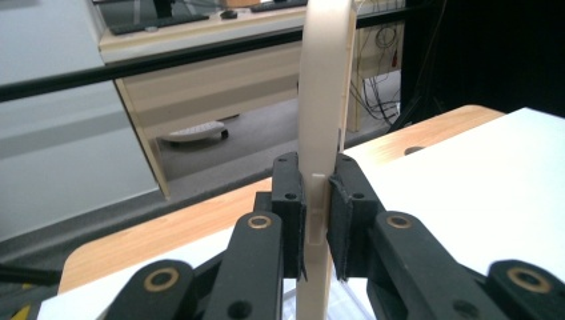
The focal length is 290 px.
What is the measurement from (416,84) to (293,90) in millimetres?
614

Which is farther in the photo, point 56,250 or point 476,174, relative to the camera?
point 56,250

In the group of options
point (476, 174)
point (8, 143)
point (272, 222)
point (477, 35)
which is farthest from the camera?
point (477, 35)

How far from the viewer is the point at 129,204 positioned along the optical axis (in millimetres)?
1369

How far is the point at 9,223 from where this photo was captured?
118.7cm

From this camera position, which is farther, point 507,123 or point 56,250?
point 56,250

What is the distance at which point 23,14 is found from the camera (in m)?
0.91

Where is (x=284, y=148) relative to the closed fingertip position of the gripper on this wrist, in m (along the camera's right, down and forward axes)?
(-0.003, -0.073, 1.613)

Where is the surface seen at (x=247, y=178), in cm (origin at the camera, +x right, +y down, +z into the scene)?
(-19.0, 9.6, 152.1)

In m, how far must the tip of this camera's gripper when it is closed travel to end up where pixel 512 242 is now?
0.31

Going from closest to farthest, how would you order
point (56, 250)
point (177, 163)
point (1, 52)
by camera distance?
point (1, 52) → point (56, 250) → point (177, 163)

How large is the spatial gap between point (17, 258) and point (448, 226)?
1.54 metres

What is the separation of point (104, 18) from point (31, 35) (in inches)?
31.11

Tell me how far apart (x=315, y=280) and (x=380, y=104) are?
1.84 m

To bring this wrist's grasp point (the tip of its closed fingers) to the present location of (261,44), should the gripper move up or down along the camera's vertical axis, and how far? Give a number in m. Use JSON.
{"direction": "up", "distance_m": 0.409}

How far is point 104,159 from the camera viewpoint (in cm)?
122.7

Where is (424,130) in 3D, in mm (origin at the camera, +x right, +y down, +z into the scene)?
(276, -58, 563)

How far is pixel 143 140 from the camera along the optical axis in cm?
127.8

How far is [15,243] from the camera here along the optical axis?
1211 mm

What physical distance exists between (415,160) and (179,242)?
1.198 ft

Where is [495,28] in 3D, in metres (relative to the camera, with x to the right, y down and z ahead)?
(0.900, -0.557, 1.218)

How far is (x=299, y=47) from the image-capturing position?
4.571ft

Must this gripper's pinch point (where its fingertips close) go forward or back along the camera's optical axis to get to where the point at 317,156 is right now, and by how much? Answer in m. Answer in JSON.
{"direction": "back", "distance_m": 0.023}

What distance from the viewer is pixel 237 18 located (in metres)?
1.31

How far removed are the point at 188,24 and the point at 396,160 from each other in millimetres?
1208

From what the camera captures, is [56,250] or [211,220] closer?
[211,220]

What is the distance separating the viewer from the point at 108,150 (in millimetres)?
1217
